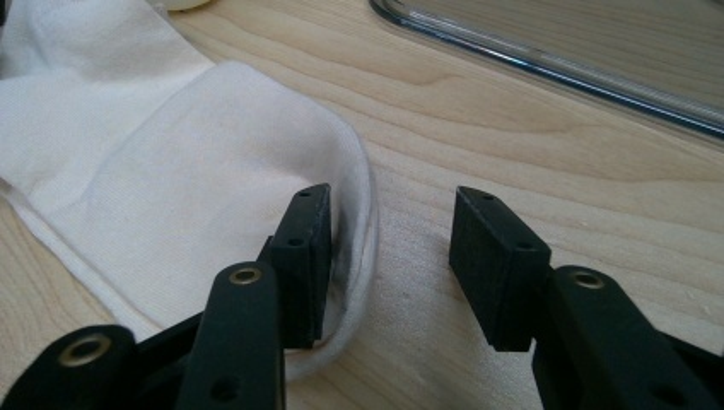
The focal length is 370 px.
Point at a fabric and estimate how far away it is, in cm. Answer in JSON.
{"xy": [164, 149], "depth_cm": 11.0}
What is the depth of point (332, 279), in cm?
9.7
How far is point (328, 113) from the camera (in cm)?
10.6
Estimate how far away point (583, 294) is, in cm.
6.3
